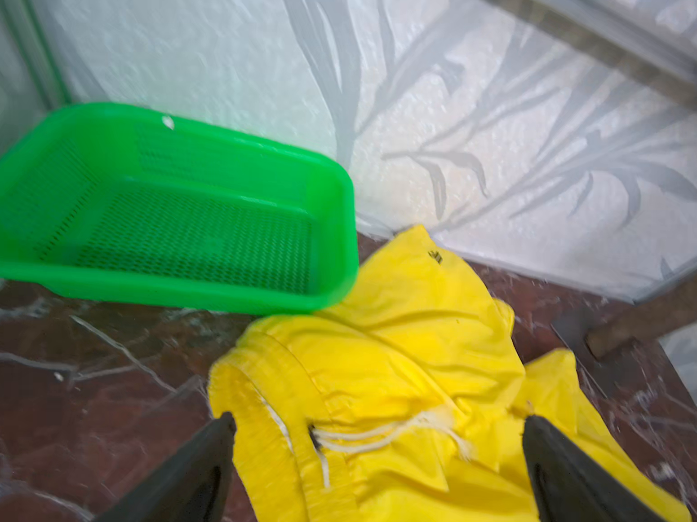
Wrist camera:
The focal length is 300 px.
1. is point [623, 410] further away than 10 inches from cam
yes
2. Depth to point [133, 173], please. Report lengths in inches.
18.7
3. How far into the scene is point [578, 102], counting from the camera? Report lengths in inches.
16.1
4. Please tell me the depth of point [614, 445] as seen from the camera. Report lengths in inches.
16.8
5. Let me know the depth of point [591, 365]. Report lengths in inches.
20.4
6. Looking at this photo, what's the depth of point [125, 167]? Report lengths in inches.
18.4
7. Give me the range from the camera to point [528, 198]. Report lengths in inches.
21.0
